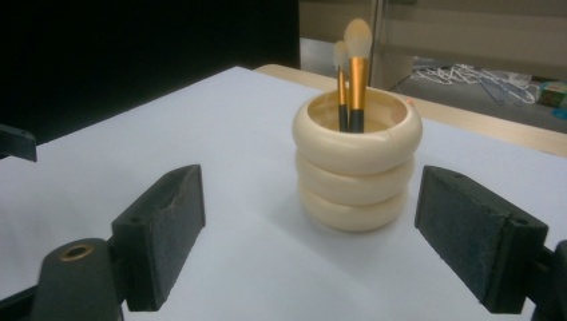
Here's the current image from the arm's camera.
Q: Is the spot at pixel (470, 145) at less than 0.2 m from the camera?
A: Nope.
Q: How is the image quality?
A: The picture is somewhat soft and grainy, with dull, muted lighting.
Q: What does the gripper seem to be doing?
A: It seems to be lining up to grasp the container in front of it.
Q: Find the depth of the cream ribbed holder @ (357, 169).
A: Roughly 0.211 m.
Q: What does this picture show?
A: A gripper's two dark jaws are open on either side of a cream ringed pot with brushes in it, standing on a white table.
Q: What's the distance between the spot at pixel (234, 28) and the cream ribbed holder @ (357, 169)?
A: Approximately 0.923 m.
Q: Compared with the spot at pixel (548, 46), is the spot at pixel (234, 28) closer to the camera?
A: Yep.
